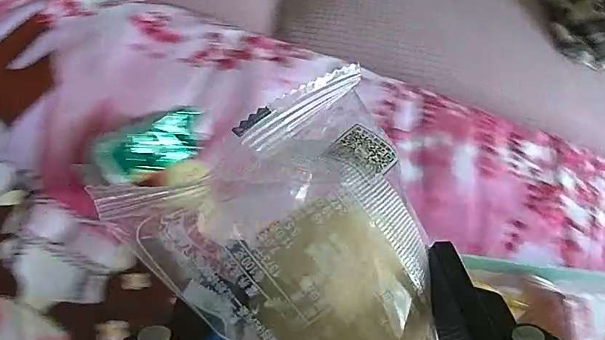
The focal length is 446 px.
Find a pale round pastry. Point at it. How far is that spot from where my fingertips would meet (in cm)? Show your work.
Where the fingertips would meet: pixel (335, 255), depth ≈ 13.1 cm
Pale round pastry: pixel (339, 278), depth ≈ 10.4 cm
Ahead = object depth − fingertip depth = 10.4 − 13.1 = -2.7 cm
Right of the fingertips ≈ 0.1 cm
Down from the fingertips ≈ -0.1 cm
Straight-line distance = √(ahead² + right² + down²) = √((-2.7)² + 0.1² + (-0.1)²) = 2.7 cm
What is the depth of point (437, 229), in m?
0.298
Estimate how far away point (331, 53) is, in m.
0.425
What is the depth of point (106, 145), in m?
0.205
